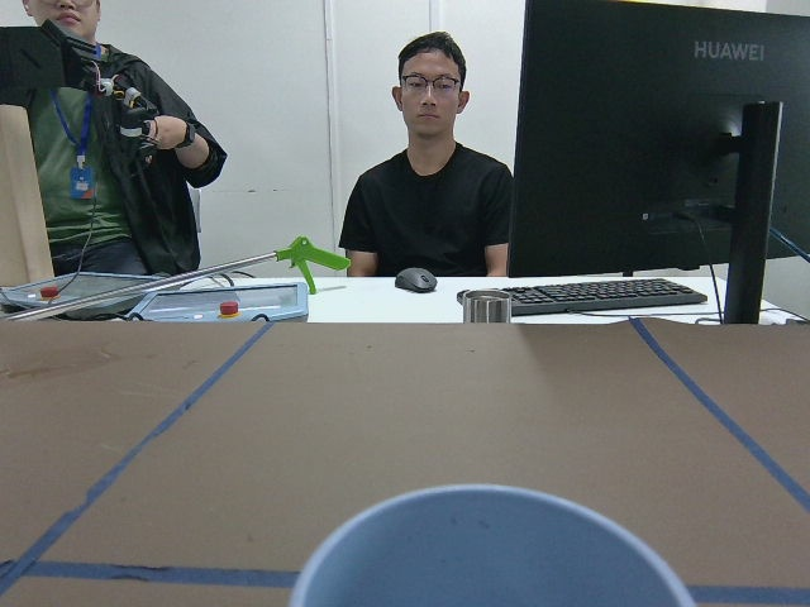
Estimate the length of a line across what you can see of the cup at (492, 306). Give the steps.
Physical span ≈ 5.5 cm
Endpoints: (462, 306), (510, 306)
Apparent span = 510 - 462 = 48 px
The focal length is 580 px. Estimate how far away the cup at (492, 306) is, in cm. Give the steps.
Depth = focal length * physical span / apparent span = 580 * 5.5 / 48 = 66.5 cm
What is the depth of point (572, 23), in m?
0.633
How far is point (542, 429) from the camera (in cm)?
40.7
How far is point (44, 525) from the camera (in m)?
0.308
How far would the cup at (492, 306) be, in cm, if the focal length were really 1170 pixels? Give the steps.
Depth = focal length * physical span / apparent span = 1170 * 5.5 / 48 = 134.1 cm
